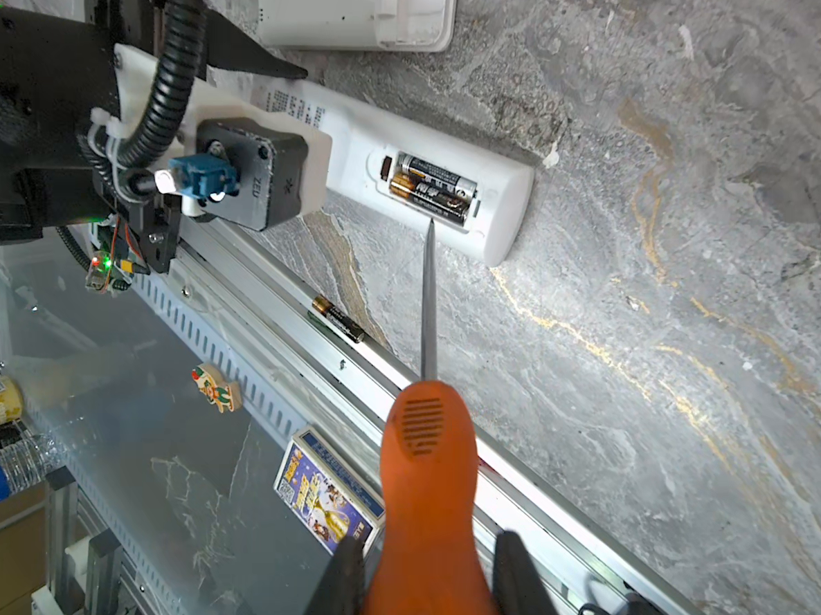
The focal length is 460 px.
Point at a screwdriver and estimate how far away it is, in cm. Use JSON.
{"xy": [426, 584], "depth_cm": 7.0}
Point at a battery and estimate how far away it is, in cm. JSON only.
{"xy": [435, 175], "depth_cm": 23.2}
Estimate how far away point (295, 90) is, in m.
0.263
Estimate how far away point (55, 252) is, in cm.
53.8
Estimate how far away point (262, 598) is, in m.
0.446
